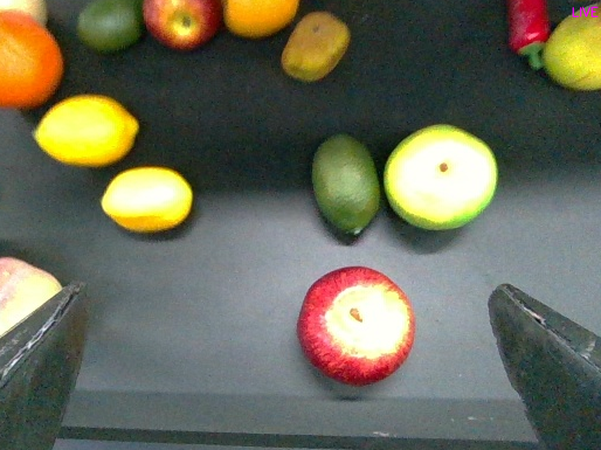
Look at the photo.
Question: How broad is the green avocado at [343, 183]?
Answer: About 5.5 centimeters.

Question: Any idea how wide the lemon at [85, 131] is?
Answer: About 7.8 centimeters.

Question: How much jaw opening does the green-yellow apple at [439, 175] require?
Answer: About 8.5 centimeters.

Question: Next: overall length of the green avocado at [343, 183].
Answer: About 8.9 centimeters.

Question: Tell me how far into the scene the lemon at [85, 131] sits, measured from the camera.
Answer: About 42.1 centimeters.

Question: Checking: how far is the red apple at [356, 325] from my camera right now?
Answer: About 31.9 centimeters.

